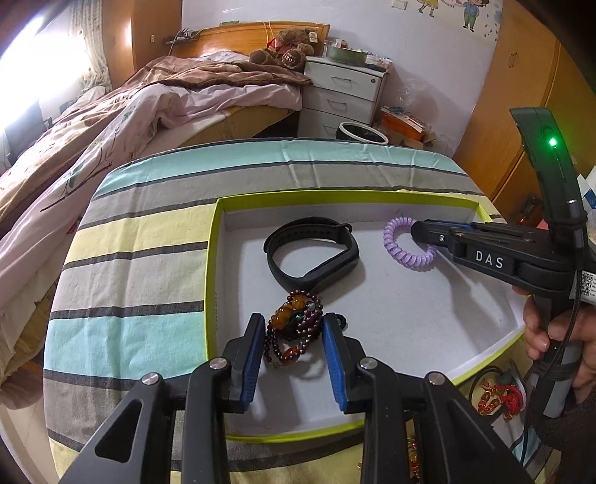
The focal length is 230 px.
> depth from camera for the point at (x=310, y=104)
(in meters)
1.00 m
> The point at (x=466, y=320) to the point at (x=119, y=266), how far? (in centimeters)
28 cm
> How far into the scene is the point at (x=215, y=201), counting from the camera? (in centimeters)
19 cm
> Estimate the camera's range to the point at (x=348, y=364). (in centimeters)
8 cm
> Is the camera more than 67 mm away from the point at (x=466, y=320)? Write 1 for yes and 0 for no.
1
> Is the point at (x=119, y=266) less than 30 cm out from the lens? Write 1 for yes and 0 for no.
1
